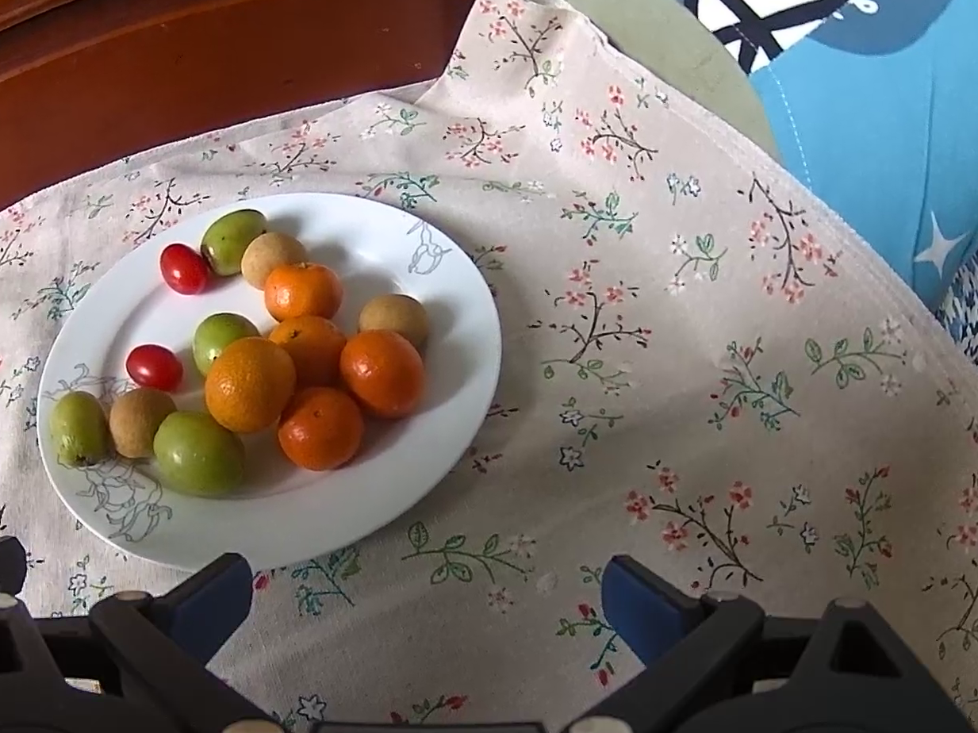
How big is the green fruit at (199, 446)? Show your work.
Physical span ≈ 3.0 cm
Edges: (199, 412), (199, 496)
Span in the image = 496 − 412 = 84 px
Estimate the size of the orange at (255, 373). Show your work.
Physical span ≈ 3.3 cm
Edges: (224, 427), (273, 342)
Span in the image = √((273 − 224)² + (427 − 342)²) = 98 px
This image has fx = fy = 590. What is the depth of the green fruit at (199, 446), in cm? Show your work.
Depth = focal length × physical span ÷ span in the image = 590 × 3.0 ÷ 84 = 21.1 cm
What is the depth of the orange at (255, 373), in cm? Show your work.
Depth = focal length × physical span ÷ span in the image = 590 × 3.3 ÷ 98 = 19.9 cm
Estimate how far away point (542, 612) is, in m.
0.188
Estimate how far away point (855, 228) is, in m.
0.168
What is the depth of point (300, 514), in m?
0.200
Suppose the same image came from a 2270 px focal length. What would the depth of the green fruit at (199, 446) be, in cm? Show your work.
Depth = focal length × physical span ÷ span in the image = 2270 × 3.0 ÷ 84 = 81.1 cm
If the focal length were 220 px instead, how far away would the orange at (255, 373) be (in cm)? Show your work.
Depth = focal length × physical span ÷ span in the image = 220 × 3.3 ÷ 98 = 7.4 cm
